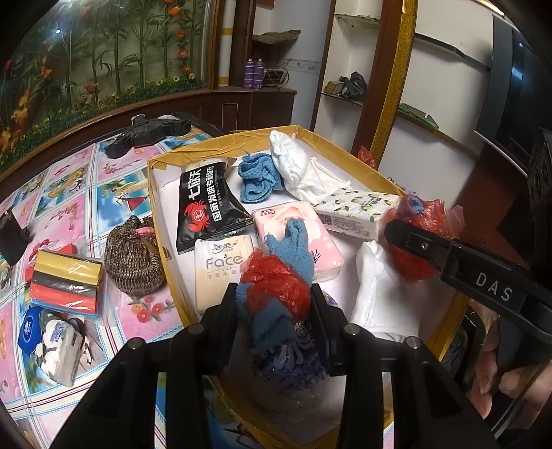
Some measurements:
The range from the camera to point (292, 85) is 51.1in.
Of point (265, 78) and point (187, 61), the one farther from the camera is point (265, 78).
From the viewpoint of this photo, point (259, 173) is 8.4in away.
